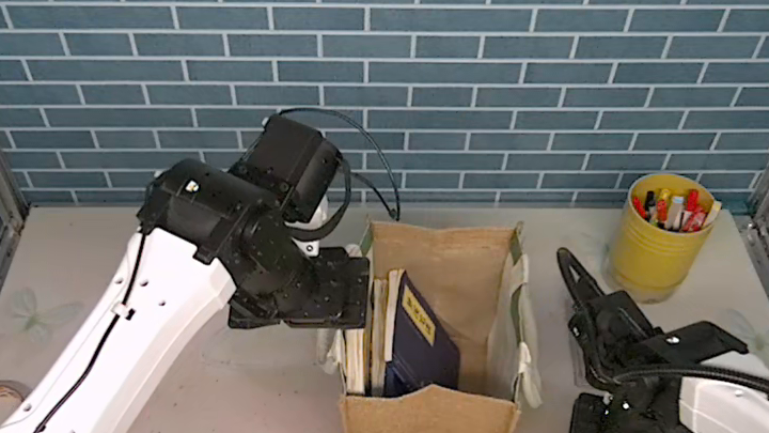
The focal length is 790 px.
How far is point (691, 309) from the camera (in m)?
1.117
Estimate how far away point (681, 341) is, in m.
0.639
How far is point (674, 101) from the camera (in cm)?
112.6
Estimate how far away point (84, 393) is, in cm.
46.7
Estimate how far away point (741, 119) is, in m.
1.150
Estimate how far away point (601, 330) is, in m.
0.710
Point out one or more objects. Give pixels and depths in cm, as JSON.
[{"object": "yellow pen holder cup", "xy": [668, 218], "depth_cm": 106.5}]
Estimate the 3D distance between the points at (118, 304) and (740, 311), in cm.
93.6
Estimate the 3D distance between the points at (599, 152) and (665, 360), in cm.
64.6
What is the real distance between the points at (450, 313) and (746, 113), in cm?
54.9
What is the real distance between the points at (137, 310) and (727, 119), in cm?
97.6
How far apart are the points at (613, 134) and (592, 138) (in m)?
0.031
